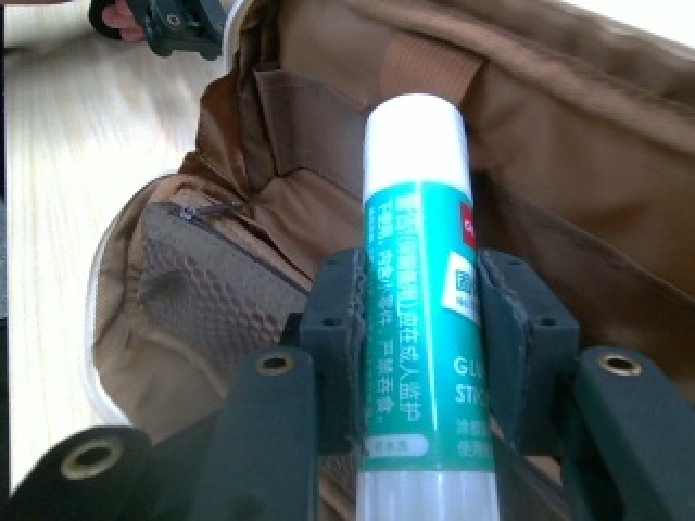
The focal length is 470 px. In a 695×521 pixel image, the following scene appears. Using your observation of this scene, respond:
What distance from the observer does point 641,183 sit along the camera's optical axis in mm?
102

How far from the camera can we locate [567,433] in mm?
71

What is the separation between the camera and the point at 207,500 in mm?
49

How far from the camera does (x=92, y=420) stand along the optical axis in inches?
7.29

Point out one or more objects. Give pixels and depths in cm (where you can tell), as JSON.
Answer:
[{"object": "mesh pocket", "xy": [205, 296]}, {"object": "teal-and-white glue stick", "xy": [413, 294], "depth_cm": 8.9}]

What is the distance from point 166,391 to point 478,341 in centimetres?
11.6

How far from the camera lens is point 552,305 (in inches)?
3.00

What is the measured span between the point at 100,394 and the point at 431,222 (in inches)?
4.73

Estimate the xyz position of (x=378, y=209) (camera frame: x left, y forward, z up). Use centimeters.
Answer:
(-0.7, 10.4, 1.1)

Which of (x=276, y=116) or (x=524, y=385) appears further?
(x=276, y=116)

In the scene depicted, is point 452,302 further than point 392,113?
No

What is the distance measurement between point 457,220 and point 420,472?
4.9cm

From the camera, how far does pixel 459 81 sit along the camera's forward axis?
0.12 metres

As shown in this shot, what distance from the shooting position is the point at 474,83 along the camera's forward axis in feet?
0.39

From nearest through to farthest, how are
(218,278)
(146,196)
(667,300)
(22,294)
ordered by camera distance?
(667,300) < (218,278) < (146,196) < (22,294)

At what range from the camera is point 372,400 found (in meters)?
0.08

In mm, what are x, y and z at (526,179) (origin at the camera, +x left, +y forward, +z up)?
(-48, 124, 22)

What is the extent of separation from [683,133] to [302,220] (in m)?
0.14
